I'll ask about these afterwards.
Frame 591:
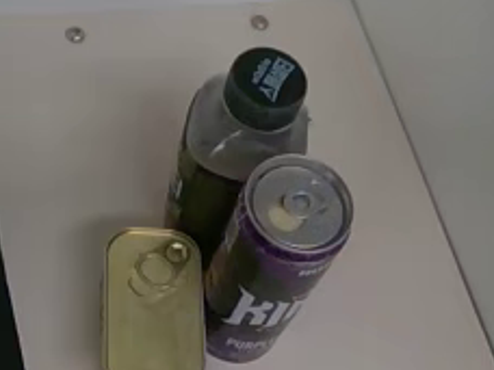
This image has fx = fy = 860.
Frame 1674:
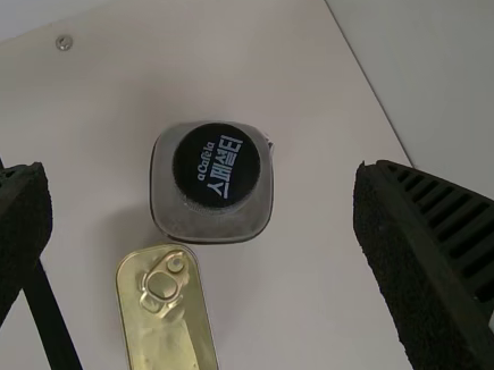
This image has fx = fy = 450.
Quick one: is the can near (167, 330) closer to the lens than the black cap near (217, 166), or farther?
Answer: Farther
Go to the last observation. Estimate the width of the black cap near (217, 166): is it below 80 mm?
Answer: Yes
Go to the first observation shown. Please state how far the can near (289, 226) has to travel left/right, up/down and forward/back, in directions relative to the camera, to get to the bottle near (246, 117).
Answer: 21 mm to the left / 55 mm up / 19 mm forward
